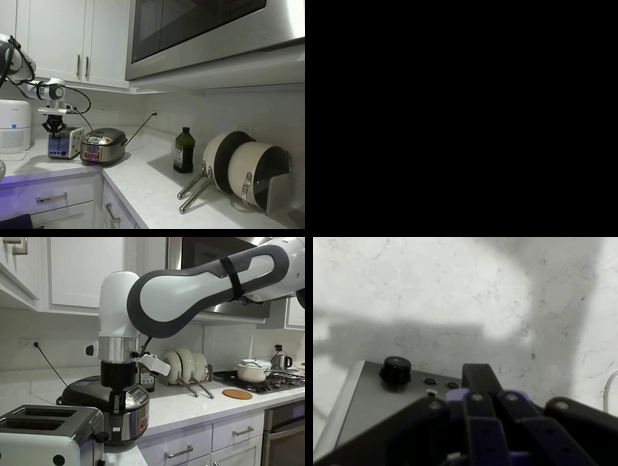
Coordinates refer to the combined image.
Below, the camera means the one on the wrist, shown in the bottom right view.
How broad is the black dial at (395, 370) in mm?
Around 27 mm
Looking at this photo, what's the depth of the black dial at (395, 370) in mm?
Around 272 mm
